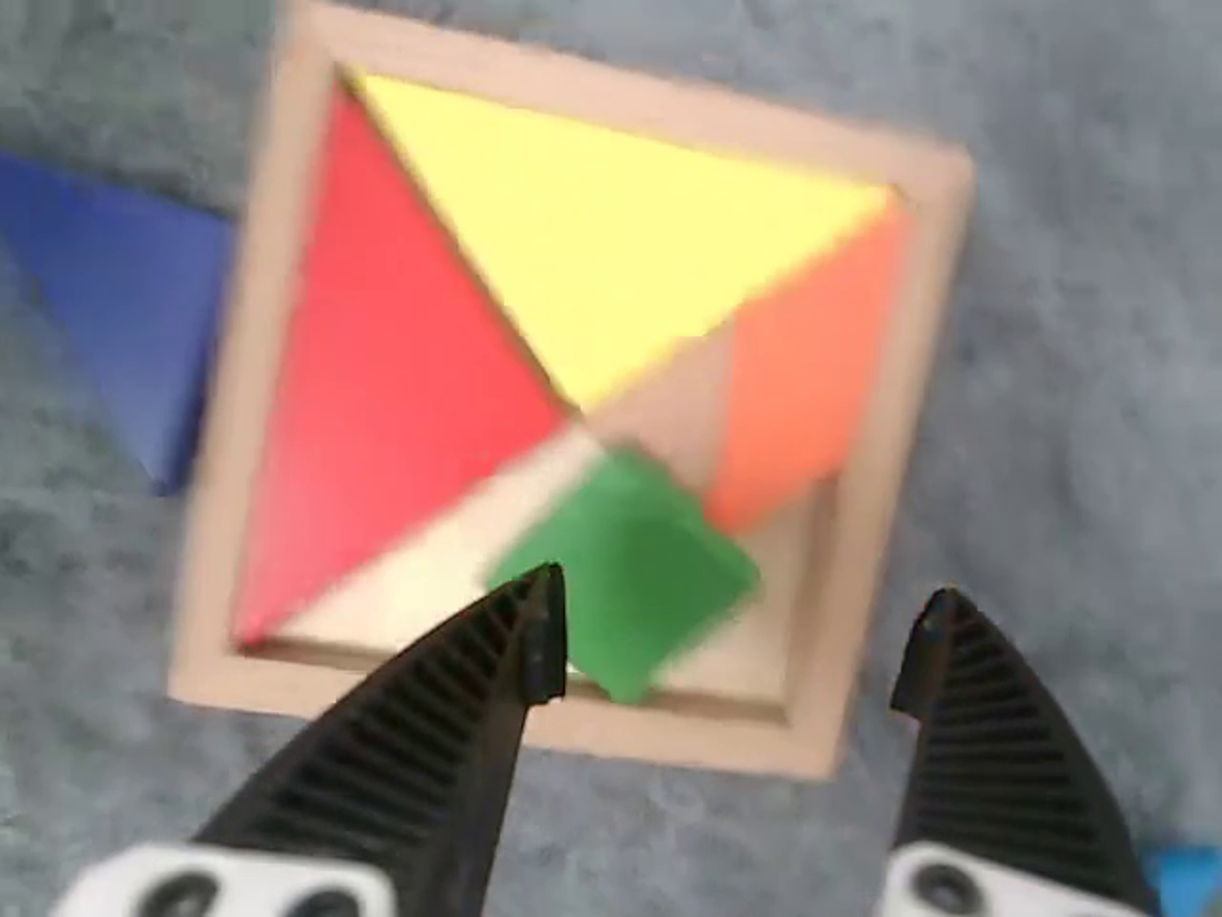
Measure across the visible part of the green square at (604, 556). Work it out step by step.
Actual span ≈ 3.7 cm
Edges: (551, 504), (692, 644)
Apparent span = √((692 − 551)² + (644 − 504)²) = 199 px
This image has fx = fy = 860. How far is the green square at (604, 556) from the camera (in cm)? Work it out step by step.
Distance from the camera = focal length × actual span ÷ apparent span = 860 × 3.7 ÷ 199 = 16.0 cm
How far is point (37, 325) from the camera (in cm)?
15.7
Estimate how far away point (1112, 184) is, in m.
0.171
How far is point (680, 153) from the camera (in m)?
0.159
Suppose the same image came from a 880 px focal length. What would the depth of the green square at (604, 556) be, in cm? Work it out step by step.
Distance from the camera = focal length × actual span ÷ apparent span = 880 × 3.7 ÷ 199 = 16.4 cm
